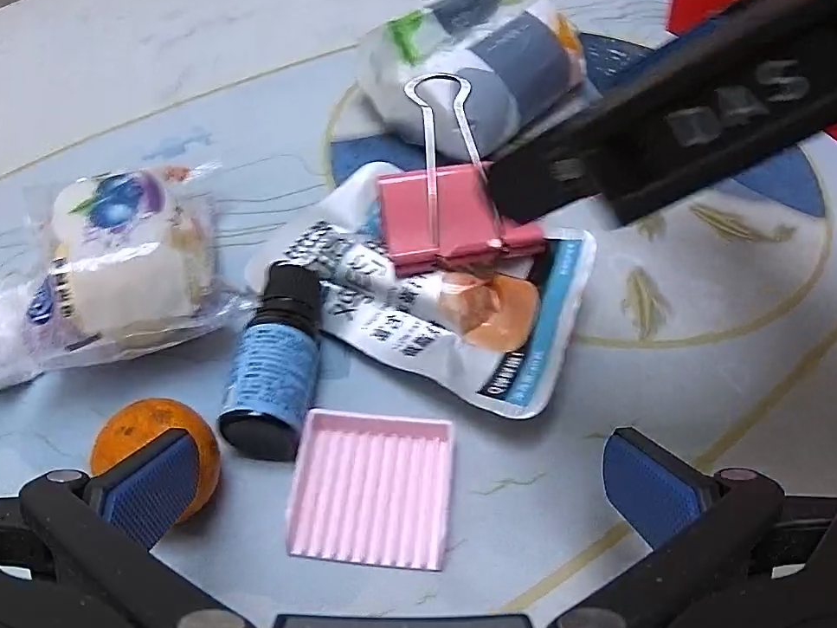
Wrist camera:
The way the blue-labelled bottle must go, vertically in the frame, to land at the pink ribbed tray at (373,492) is down.
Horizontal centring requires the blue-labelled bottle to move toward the right.
